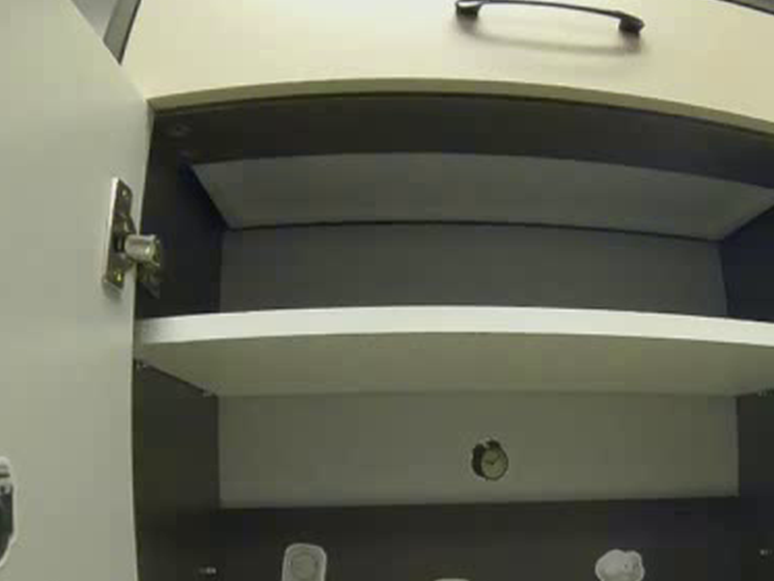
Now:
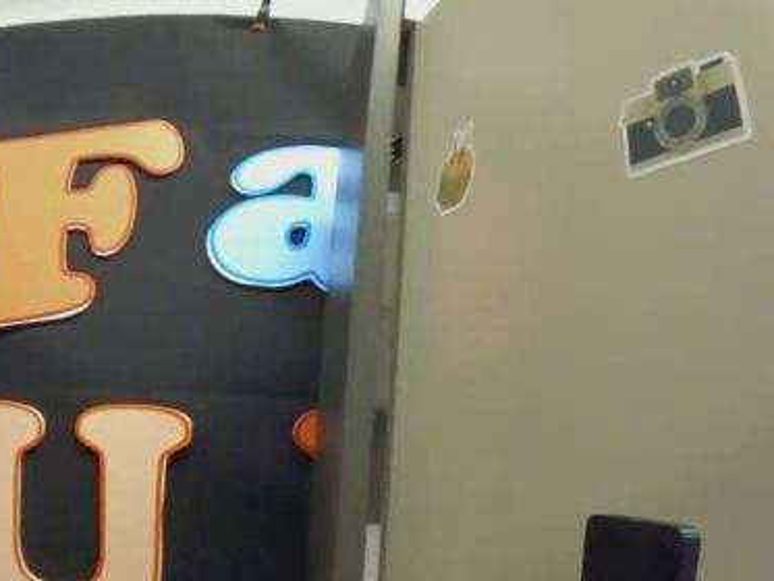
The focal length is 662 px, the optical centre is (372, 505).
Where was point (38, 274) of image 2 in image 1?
out of view
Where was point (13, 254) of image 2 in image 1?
out of view
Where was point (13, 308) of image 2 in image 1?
out of view
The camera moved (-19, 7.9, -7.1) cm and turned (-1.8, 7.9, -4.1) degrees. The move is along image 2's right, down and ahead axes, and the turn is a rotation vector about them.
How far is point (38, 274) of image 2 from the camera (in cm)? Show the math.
Match in image 1: out of view, so can't triangulate
Depth by eye ~ 63.5 cm
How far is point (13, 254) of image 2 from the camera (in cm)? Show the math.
Match in image 1: out of view, so can't triangulate
Depth by eye ~ 62.5 cm
